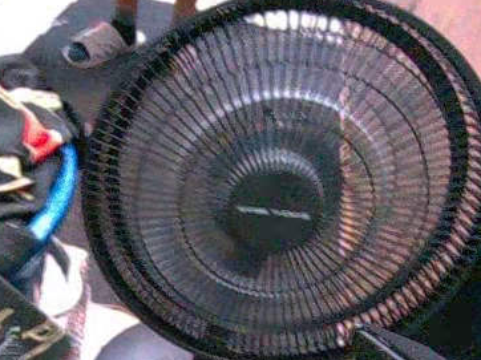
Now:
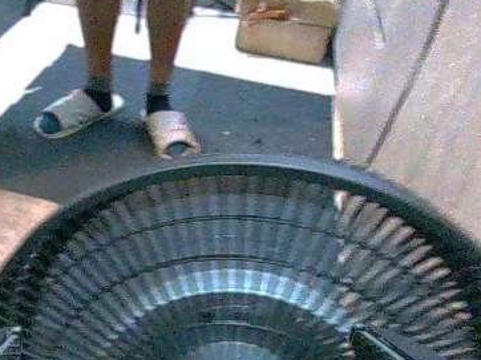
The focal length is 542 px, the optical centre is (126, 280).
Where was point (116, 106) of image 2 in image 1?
[139, 42]
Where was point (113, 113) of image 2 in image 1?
[137, 48]
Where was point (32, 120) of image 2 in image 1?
[61, 49]
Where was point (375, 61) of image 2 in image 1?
hidden
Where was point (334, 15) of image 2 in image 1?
out of view
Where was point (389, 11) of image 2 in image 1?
out of view
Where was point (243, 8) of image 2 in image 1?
out of view
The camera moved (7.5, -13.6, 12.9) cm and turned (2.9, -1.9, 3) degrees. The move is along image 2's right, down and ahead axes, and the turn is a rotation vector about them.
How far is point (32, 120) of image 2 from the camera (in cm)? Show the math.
Match in image 1: (61, 49)
Lens distortion: small
Without the rotation = (61, 49) rotated by (-2.9, 1.9, -3) degrees = (69, 85)
Parallax in x = 69 − 32 = 37 px
Pixels from centre = 69 − 126 = -57 px
Depth = (focal length × move right − pixels from centre × move ahead) / parallax = (542 × 7.5 − (-57) × 12.9) / 37 = (4065 − (-735.3)) / 37 = 4800.3 / 37 = 129.7 cm
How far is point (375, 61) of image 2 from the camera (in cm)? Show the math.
Match in image 1: hidden, so can't triangulate
Estimated depth ≈ 105.3 cm
